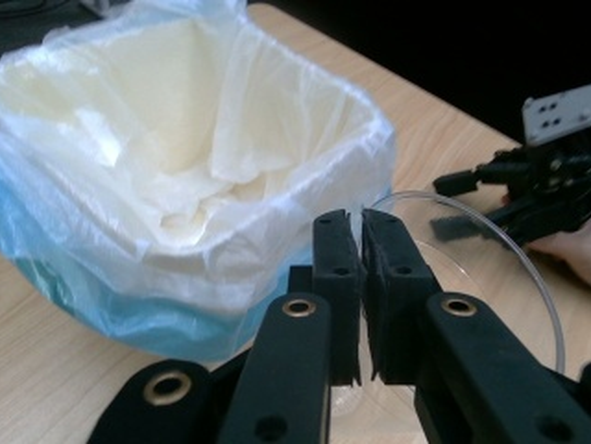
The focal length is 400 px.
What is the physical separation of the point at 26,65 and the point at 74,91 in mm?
25

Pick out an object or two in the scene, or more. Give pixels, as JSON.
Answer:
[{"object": "clear plastic cup", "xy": [484, 278]}]

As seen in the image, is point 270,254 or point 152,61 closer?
point 270,254

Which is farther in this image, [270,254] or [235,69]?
[235,69]

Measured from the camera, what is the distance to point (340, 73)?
53.3 cm

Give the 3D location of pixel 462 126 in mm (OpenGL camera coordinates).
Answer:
(212, 120, -496)

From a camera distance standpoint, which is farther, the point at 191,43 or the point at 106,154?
the point at 191,43

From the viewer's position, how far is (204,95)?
11.80 inches

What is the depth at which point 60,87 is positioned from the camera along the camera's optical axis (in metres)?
0.224

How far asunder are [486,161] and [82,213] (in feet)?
1.424

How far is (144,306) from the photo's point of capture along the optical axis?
156 millimetres

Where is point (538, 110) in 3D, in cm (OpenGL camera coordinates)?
(18.6, 8.6, -29.7)

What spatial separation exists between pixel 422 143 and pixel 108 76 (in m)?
0.341

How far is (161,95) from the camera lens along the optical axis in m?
0.282

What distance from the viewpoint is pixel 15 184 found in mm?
152

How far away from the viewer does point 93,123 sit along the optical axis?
0.803 ft

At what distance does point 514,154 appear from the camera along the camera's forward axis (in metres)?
0.361

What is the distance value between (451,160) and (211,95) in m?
0.285
